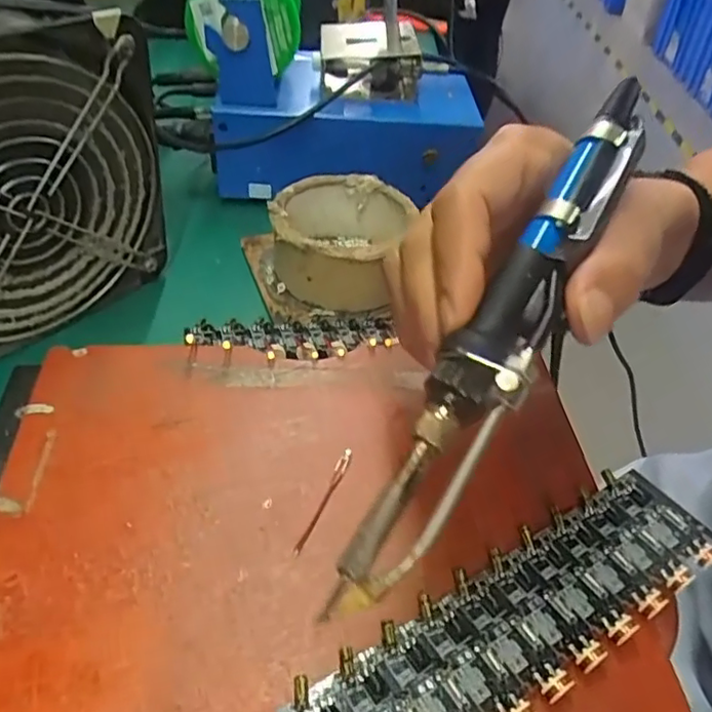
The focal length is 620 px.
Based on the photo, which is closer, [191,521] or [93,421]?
[191,521]

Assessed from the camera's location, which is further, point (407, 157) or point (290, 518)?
point (407, 157)

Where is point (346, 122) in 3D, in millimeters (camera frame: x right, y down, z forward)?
(-6, -152, 404)

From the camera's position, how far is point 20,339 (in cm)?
31.9

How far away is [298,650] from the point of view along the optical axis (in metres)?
0.196

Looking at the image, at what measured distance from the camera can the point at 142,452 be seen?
244 millimetres

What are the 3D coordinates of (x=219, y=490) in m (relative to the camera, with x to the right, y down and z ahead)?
(-0.052, 0.051, 0.235)

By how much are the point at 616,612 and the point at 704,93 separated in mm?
2634

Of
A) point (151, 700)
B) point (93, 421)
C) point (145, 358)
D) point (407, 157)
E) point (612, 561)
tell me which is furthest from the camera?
point (407, 157)

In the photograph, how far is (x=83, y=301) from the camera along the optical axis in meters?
0.338

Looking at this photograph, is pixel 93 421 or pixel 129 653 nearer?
pixel 129 653

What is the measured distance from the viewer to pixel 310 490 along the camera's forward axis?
0.238 metres

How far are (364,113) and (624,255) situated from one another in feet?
0.859

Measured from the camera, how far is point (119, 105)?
0.290 m

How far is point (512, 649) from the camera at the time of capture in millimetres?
198

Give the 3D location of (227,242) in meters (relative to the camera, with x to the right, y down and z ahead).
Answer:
(-0.086, -0.076, 0.416)

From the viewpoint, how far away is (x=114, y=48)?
10.78 inches

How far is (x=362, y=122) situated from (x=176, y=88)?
5.94 inches

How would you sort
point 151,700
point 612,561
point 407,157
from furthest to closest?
point 407,157
point 612,561
point 151,700

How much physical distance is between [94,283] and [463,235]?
0.742 ft

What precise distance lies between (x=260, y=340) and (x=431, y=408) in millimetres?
164

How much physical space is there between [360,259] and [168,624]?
0.676 ft

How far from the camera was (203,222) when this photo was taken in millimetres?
428
